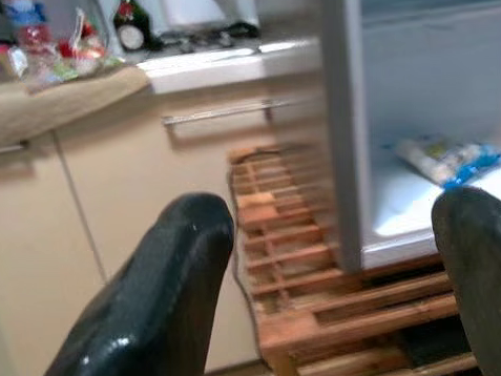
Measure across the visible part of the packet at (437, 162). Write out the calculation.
Actual size ≈ 11.4 cm
Edges: (397, 156), (490, 170)
Apparent size = sqrt((490 - 397)^2 + (170 - 156)^2) = 94 px
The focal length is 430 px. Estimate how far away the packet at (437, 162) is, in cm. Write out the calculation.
Depth = focal length * actual size / apparent size = 430 * 11.4 / 94 = 52.1 cm
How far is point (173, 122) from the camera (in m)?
0.770
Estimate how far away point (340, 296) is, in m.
0.427
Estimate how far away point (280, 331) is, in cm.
37.5
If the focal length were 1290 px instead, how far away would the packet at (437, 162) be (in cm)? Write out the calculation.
Depth = focal length * actual size / apparent size = 1290 * 11.4 / 94 = 156.4 cm
